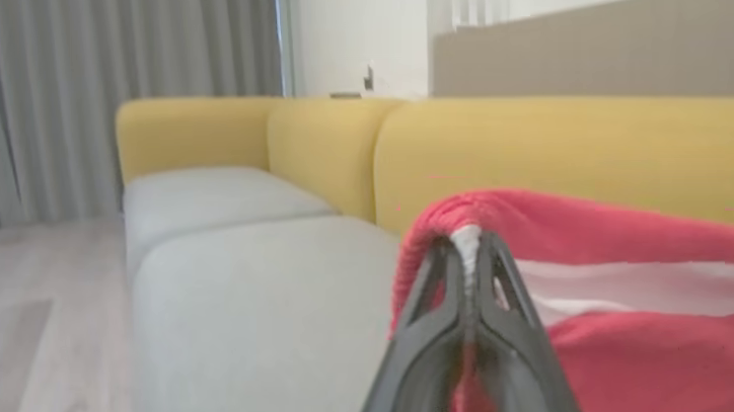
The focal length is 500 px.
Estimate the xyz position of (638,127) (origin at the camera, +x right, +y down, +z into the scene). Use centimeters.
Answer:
(38.6, -11.5, 65.1)

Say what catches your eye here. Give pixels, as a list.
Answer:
- garment (729,358)

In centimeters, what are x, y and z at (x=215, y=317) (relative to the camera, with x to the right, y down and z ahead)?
(-21.7, 16.4, 77.8)

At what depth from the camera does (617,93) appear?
985mm

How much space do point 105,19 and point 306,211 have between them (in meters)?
2.15

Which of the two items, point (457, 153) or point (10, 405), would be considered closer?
point (457, 153)

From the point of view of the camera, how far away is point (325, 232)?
1.22 meters

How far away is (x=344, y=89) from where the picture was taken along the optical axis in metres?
2.39

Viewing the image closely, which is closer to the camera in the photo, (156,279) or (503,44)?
(156,279)

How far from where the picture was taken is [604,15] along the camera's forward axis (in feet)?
3.28

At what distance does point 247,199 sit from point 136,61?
183.9 cm

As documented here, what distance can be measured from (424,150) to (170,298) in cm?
60.3

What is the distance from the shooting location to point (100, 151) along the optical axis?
305.5 centimetres

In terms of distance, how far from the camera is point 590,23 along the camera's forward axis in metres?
1.04

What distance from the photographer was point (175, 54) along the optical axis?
3118 millimetres

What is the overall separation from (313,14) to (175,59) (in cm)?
95.4

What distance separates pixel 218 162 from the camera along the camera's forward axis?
2471 millimetres

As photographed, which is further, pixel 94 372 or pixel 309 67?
pixel 309 67
